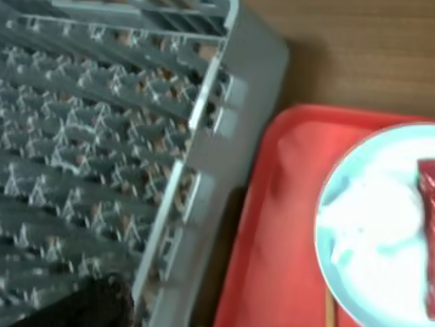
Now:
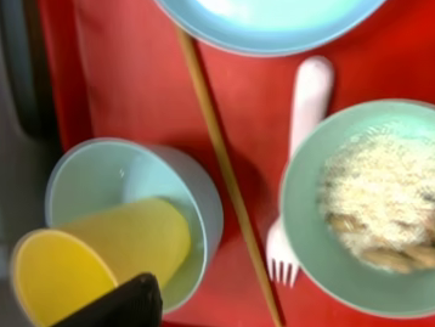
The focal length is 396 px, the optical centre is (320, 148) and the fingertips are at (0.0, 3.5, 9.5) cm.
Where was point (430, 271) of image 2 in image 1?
out of view
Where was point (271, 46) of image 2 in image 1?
out of view
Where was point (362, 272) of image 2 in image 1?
out of view
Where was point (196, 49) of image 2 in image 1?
[335, 312]
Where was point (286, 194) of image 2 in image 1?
out of view
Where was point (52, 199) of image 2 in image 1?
out of view
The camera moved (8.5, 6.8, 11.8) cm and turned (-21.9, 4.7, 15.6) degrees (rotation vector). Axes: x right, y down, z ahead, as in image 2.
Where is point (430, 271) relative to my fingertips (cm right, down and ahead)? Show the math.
In image 1: out of view, so can't triangulate
Estimated depth ≈ 23.7 cm
Right of the camera = (x − centre x) × depth / focal length = (430 − 320) × 23.7 / 396 = 6.6 cm
Down from the camera = (y − centre y) × depth / focal length = (271 − 148) × 23.7 / 396 = 7.4 cm
Offset = (right, down, depth) − fingertips = (6.6, 7.4, 23.7) − (0.0, 3.5, 9.5) = (6.6, 3.9, 14.2) cm
Between the fingers? no
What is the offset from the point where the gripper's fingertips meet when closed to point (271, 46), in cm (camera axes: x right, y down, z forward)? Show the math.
In image 1: out of view, so can't triangulate
Estimated depth ≈ 23.9 cm
Right of the camera = (x − centre x) × depth / focal length = (271 − 320) × 23.9 / 396 = -3.0 cm
Down from the camera = (y − centre y) × depth / focal length = (46 − 148) × 23.9 / 396 = -6.2 cm
Offset = (right, down, depth) − fingertips = (-3.0, -6.2, 23.9) − (0.0, 3.5, 9.5) = (-3.0, -9.7, 14.4) cm
Between the fingers? no
